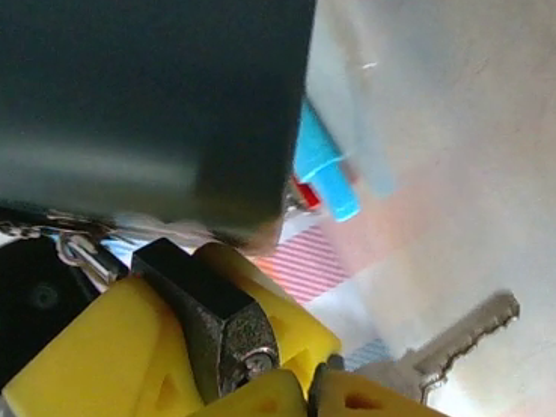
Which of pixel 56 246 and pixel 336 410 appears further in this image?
pixel 56 246

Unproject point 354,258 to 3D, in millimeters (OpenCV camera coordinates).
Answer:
(74, 47, 571)

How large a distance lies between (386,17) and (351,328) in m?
0.649

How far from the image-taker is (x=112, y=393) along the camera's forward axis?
0.330ft

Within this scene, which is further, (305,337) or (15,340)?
(15,340)

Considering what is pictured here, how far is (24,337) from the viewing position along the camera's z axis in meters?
0.177

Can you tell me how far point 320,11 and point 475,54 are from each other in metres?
0.127

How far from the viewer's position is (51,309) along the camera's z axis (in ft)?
0.606

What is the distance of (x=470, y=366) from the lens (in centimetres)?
35.7

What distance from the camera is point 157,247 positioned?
0.110 m

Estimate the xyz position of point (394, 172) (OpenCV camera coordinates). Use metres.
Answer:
(0.059, -0.018, 0.297)

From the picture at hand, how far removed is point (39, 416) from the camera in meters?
0.106

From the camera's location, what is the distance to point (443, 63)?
0.183 metres

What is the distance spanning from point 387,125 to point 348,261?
37.6cm

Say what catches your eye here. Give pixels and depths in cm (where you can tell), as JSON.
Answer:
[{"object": "padlock", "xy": [223, 325], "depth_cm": 9.6}, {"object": "key", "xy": [469, 330]}]

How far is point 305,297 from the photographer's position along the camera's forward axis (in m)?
0.810

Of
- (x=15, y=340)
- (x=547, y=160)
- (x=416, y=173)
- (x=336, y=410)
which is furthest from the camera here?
(x=416, y=173)
